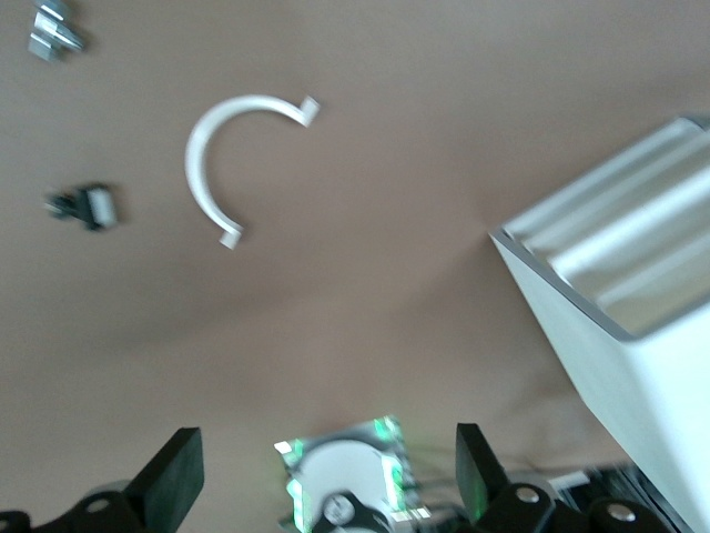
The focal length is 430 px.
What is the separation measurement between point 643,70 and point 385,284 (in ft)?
1.326

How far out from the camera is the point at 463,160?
527mm

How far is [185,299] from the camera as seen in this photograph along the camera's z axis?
560mm

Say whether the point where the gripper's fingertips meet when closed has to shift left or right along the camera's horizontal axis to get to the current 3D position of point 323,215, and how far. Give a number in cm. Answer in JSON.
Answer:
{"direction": "left", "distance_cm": 3.3}

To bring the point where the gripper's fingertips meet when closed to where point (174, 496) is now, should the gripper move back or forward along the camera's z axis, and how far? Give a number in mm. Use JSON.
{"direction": "back", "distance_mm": 36}

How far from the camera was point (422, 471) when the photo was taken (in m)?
0.731

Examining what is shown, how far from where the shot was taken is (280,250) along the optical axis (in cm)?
54.7

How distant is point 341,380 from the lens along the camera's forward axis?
25.10 inches

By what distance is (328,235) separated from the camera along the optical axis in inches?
21.54

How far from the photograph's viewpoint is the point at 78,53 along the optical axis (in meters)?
0.440

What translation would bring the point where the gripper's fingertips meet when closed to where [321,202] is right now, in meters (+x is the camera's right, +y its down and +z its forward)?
(-0.036, -0.146, 0.365)

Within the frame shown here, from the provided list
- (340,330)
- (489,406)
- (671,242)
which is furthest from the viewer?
(489,406)

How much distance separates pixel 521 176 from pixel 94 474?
2.500 feet

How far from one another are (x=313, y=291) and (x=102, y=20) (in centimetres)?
37.3

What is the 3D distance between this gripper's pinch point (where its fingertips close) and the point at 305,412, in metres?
0.518

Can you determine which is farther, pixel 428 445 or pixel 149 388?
pixel 428 445

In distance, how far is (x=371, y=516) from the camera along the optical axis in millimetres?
600

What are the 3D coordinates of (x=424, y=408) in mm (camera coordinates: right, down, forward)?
(104, 215, 676)

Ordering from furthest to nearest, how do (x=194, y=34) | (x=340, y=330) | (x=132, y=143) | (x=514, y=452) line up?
(x=514, y=452)
(x=340, y=330)
(x=132, y=143)
(x=194, y=34)

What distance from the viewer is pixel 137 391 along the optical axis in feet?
1.991

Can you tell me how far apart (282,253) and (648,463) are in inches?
19.69

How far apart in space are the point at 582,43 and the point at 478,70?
12.4 centimetres

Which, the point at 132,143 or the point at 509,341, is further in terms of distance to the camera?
the point at 509,341

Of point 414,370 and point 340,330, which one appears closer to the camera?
point 340,330

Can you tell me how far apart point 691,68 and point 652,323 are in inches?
15.18

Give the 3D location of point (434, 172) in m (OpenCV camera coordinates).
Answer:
(0.093, -0.121, 0.529)

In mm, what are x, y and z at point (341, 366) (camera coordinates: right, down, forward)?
(-25, 140, 628)
